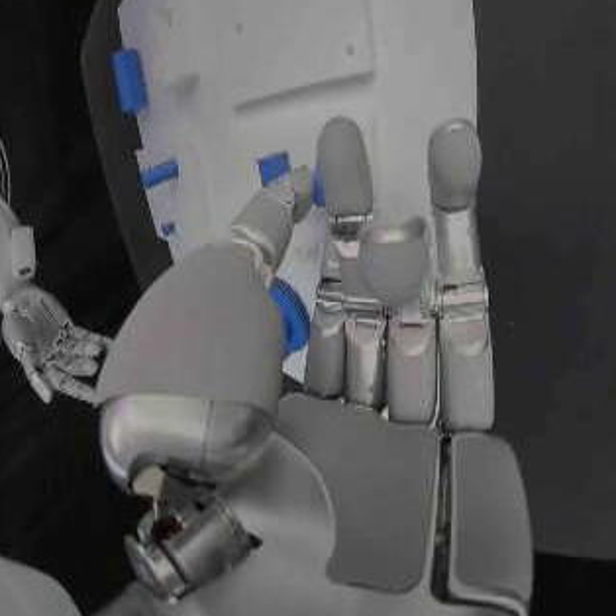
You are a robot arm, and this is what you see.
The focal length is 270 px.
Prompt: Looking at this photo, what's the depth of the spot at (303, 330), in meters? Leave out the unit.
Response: 0.220

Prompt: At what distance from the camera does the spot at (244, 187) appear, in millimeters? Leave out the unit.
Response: 199

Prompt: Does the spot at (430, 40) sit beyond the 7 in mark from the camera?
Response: No

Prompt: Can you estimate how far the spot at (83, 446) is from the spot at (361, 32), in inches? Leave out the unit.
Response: 41.1

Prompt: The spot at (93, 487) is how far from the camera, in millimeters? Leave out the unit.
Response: 568

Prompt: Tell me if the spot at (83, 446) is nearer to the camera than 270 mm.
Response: No

